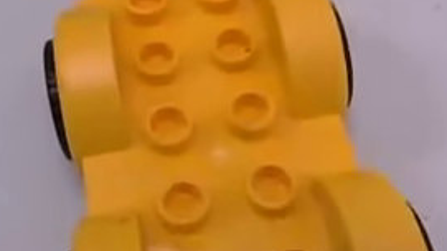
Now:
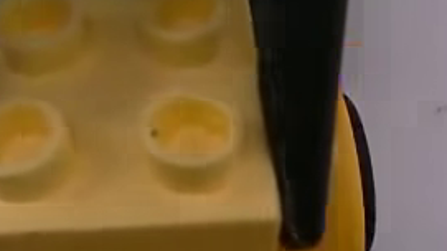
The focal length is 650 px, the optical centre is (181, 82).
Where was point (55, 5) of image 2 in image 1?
moved
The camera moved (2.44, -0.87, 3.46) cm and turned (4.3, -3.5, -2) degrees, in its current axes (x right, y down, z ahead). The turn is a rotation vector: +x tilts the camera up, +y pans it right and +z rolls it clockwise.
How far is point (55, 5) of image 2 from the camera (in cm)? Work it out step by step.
Same point in image 1: it moved, so can't triangulate
Estimated depth ≈ 8.0 cm
